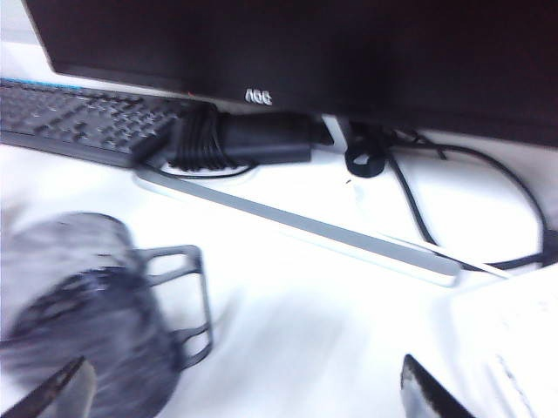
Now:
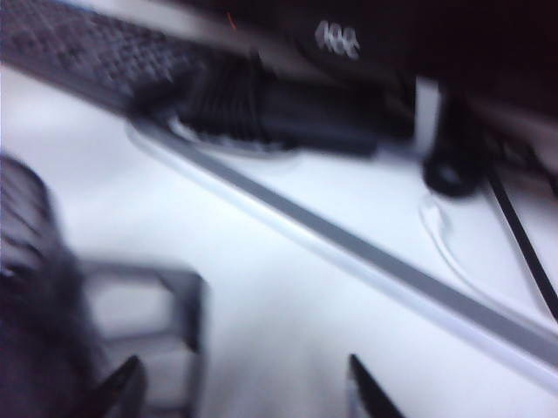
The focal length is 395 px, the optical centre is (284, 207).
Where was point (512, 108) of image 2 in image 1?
[367, 118]
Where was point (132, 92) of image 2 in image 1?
[129, 150]
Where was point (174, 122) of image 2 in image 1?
[166, 166]
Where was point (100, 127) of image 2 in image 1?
[113, 180]
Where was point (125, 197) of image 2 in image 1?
[144, 224]
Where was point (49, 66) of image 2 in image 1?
[64, 143]
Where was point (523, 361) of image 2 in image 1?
[405, 268]
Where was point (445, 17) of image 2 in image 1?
[314, 74]
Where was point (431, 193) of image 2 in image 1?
[352, 176]
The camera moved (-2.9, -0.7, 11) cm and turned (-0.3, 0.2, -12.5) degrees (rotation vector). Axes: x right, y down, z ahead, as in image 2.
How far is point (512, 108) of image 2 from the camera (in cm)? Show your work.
Match in image 1: (367, 118)
Lens distortion: small
Corrected for the turn = (367, 118) rotated by (0.3, -0.2, 12.5) degrees = (383, 136)
Parallax in x = 383 - 512 = -129 px
Pixels from centre = 383 - 284 = 99 px
Depth = (focal length * move right - pixels from centre * move ahead) / parallax = (395 * (-2.9) - 99 * 11) / (-129) = (-1145.5 - 1089) / (-129) = -2234.5 / (-129) = 17.3 cm
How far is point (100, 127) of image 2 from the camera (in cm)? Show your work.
Match in image 1: (113, 180)
Lens distortion: small
Corrected for the turn = (113, 180) rotated by (0.3, -0.2, 12.5) degrees = (121, 141)
Parallax in x = 121 - 100 = 21 px
Pixels from centre = 121 - 284 = -163 px
Depth = (focal length * move right - pixels from centre * move ahead) / parallax = (395 * (-2.9) - (-163) * 11) / 21 = (-1145.5 - (-1793)) / 21 = 647.5 / 21 = 30.8 cm
